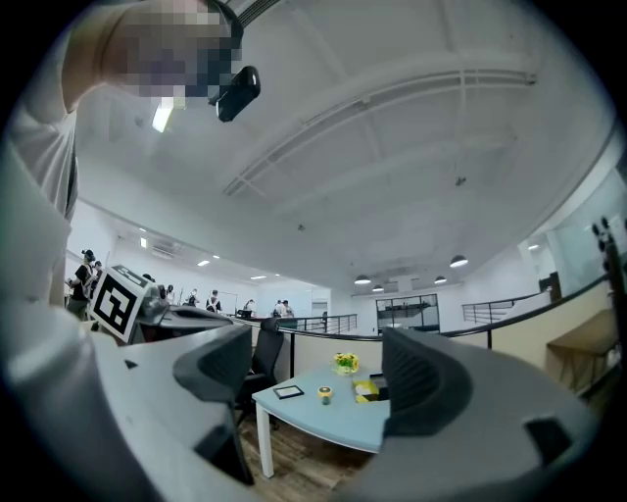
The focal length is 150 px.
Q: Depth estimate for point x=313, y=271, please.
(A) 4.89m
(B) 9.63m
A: (A)
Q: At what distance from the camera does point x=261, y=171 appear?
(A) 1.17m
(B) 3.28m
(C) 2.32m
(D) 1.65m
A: (C)
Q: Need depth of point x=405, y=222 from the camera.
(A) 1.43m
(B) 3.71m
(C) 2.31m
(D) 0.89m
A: (B)
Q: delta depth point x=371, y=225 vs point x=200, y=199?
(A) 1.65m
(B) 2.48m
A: (A)
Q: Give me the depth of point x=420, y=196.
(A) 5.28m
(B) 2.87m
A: (B)
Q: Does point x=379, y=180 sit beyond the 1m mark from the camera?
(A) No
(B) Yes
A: (B)
